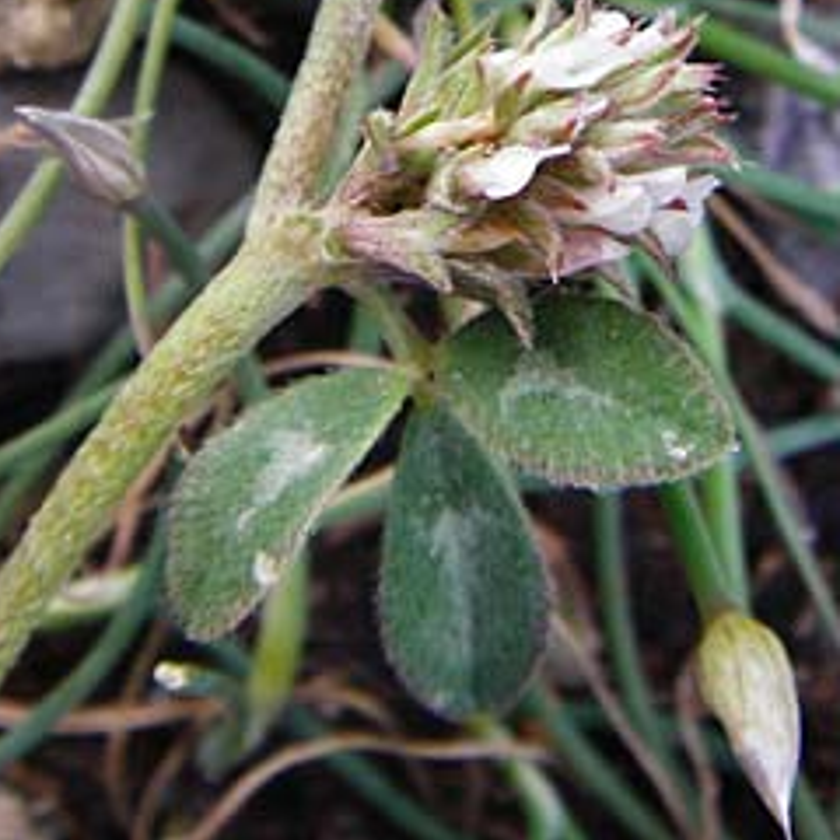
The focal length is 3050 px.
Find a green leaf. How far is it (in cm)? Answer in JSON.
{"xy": [460, 575], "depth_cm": 11.8}
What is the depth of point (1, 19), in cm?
14.0
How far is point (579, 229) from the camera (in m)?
0.107
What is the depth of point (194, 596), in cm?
11.0
